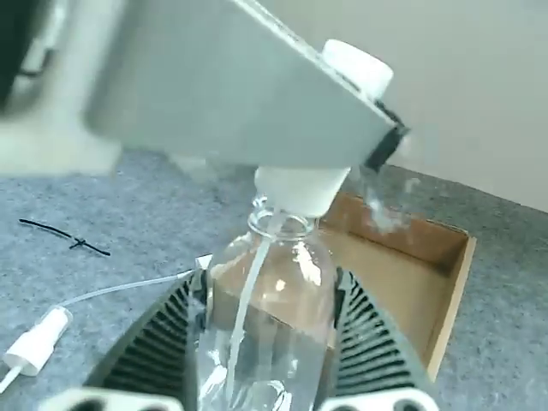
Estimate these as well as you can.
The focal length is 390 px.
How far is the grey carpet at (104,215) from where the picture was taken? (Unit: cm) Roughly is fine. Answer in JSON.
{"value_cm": 38}

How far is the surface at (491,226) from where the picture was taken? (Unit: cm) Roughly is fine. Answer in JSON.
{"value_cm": 39}

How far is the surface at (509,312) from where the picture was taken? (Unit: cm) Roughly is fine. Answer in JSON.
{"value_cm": 30}

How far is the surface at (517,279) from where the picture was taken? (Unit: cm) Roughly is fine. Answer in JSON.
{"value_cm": 33}

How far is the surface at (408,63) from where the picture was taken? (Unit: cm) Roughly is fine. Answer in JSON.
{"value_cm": 43}

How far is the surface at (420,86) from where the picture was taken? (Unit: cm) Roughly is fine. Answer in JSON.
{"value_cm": 43}

